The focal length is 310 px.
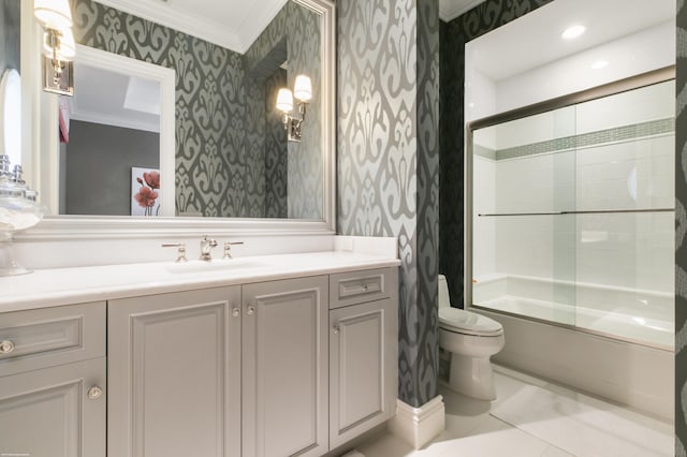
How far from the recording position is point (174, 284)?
88cm

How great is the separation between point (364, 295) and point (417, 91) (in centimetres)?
98

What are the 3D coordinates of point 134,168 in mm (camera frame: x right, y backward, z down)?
(-908, -1340, -259)

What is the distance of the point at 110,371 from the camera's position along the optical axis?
80 centimetres

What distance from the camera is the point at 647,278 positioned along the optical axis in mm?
2320

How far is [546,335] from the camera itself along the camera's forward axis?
6.94ft

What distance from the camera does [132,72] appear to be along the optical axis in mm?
1346

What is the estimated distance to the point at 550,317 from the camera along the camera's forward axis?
247 cm

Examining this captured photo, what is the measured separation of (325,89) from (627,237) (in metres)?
2.52

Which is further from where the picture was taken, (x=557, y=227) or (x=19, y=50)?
(x=557, y=227)

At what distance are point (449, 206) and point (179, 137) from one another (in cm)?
198

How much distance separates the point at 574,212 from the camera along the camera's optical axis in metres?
2.54

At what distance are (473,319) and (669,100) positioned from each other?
2.01m

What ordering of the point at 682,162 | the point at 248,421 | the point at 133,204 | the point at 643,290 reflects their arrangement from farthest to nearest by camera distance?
the point at 643,290 → the point at 133,204 → the point at 248,421 → the point at 682,162

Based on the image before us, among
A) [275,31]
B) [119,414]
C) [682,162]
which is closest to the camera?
[682,162]

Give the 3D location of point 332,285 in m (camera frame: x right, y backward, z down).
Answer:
(-0.05, -1.25, 0.23)

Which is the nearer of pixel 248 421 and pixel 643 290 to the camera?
pixel 248 421

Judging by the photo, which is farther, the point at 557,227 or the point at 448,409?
the point at 557,227

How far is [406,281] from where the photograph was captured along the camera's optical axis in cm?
151

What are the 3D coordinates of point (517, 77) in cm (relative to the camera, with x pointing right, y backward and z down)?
(162, -287, -140)

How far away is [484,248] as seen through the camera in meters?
2.75

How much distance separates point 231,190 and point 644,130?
295 centimetres

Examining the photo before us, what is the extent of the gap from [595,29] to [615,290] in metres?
1.96
